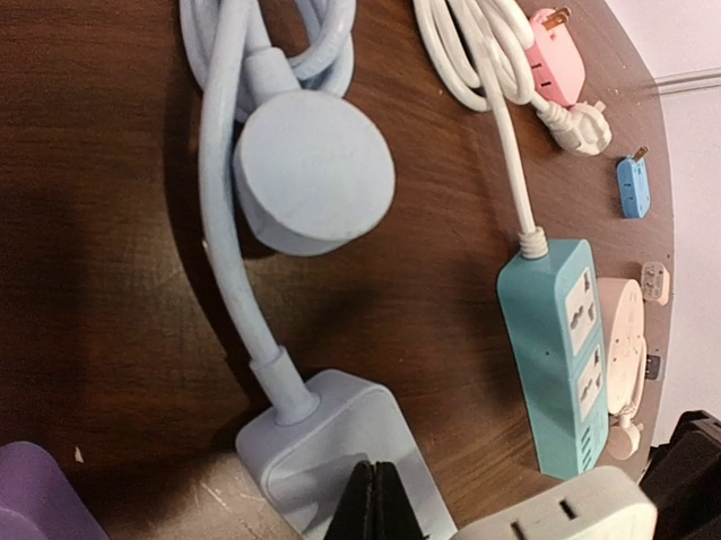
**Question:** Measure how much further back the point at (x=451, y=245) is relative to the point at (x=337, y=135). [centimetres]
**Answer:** 7

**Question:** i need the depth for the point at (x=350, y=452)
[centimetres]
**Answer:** 9

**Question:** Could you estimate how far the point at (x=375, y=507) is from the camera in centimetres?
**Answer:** 7

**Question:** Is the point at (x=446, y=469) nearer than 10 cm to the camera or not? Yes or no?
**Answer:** No.

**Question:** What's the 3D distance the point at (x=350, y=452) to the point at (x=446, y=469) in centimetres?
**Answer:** 9

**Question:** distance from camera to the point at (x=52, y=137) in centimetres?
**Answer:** 7

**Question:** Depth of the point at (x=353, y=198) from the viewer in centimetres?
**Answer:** 8

